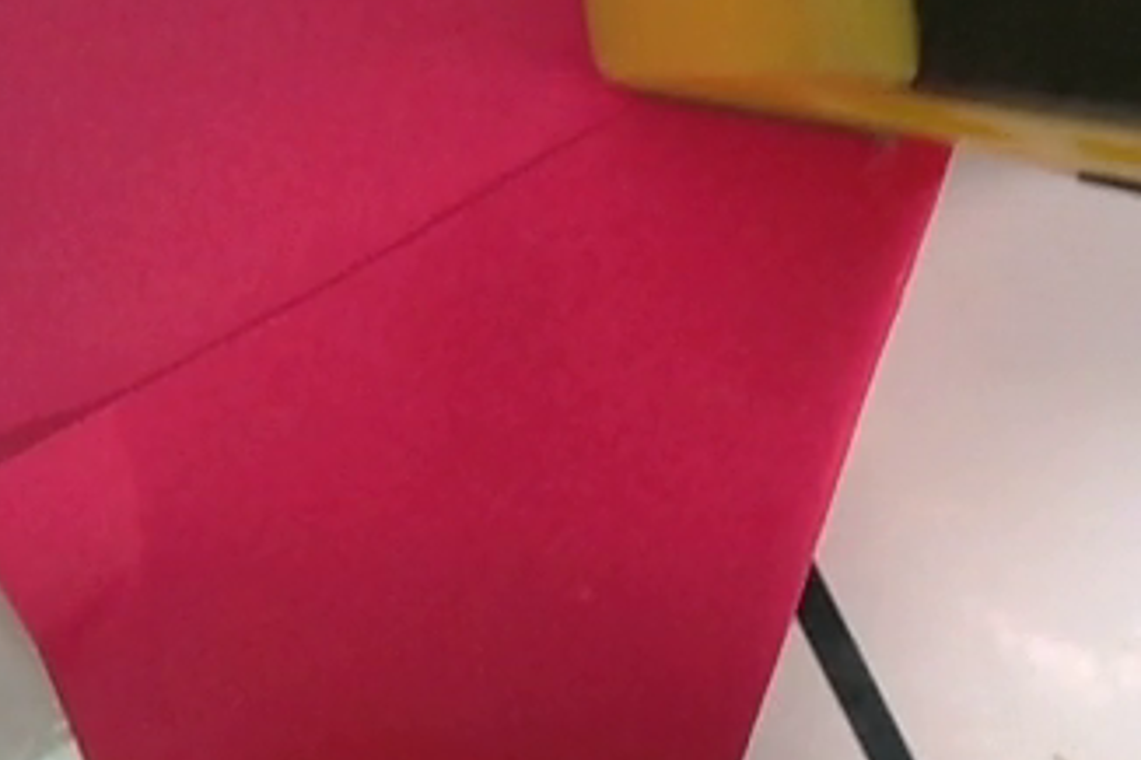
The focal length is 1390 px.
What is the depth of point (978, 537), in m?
0.13
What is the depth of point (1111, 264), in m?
0.14
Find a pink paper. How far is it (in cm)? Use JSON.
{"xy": [449, 548], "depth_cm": 12.0}
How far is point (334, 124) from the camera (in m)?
0.12
